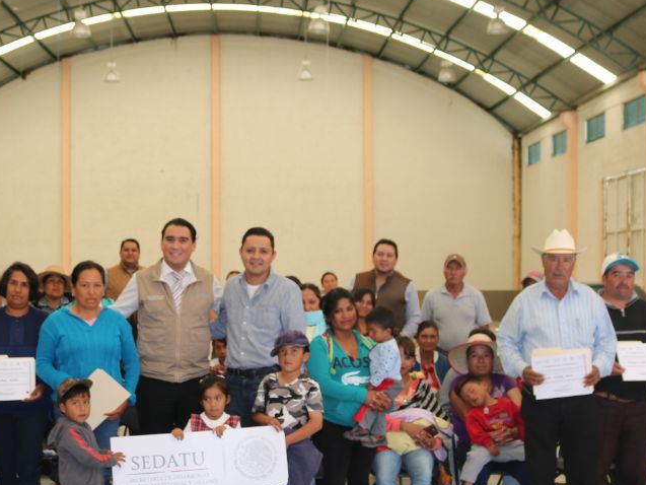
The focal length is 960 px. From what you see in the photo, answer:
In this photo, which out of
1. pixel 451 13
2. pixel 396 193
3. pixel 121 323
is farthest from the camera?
pixel 396 193

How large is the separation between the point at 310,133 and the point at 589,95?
6270 mm

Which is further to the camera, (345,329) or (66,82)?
(66,82)

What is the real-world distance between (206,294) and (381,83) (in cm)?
1892

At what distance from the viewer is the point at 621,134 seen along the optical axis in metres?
19.3

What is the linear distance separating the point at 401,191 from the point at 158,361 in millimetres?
18469

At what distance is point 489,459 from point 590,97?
16.2 meters

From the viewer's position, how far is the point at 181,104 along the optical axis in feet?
75.7

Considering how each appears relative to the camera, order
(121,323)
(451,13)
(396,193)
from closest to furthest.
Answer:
(121,323) < (451,13) < (396,193)

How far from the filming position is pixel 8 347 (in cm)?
524

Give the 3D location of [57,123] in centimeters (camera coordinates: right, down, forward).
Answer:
(-648, -293, 2305)

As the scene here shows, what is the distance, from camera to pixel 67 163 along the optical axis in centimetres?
2289

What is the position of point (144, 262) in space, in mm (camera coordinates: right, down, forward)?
(-4526, 492, 24040)

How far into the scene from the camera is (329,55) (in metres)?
23.6

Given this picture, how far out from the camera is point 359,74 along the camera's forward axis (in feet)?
77.7

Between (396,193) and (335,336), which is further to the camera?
(396,193)

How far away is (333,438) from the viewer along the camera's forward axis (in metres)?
5.37

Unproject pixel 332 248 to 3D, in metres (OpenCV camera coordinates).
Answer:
(0.19, 0.14, 23.04)

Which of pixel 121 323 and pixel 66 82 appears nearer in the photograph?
pixel 121 323

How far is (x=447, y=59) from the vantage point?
23.0m

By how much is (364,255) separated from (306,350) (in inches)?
706

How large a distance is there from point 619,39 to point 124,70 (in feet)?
36.8

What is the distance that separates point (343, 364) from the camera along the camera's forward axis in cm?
538
